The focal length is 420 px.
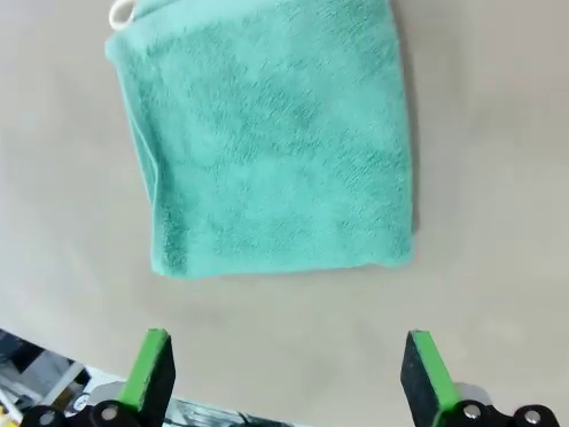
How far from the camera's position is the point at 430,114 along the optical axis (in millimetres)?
215

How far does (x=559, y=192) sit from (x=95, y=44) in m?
0.33

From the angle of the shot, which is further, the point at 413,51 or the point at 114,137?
the point at 114,137

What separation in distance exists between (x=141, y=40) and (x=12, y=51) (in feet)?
0.54

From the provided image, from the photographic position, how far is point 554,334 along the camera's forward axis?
24.8 centimetres

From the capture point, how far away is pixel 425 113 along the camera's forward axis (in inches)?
8.52

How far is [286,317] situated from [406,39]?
0.23 m

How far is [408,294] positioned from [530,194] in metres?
0.11

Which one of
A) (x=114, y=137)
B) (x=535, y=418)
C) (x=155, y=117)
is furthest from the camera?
(x=114, y=137)

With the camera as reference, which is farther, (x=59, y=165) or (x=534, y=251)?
(x=59, y=165)

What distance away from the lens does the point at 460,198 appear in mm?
231

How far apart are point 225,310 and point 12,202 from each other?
278 millimetres

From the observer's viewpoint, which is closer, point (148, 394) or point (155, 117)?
point (148, 394)

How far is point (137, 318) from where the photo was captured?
40.4 cm

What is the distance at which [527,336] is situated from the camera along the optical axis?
0.26 m

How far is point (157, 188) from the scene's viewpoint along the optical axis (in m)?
0.28

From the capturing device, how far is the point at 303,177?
9.99 inches

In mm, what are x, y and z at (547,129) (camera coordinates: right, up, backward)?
(146, 47, -194)

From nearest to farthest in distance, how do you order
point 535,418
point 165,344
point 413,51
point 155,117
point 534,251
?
point 535,418 < point 165,344 < point 413,51 < point 534,251 < point 155,117

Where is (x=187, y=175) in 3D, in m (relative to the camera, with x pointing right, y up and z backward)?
(-0.067, 0.026, -0.280)

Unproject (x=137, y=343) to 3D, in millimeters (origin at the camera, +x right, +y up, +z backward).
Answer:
(-165, -145, -429)

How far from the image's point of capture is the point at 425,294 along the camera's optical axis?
0.27 m

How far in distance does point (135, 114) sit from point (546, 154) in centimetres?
25.9
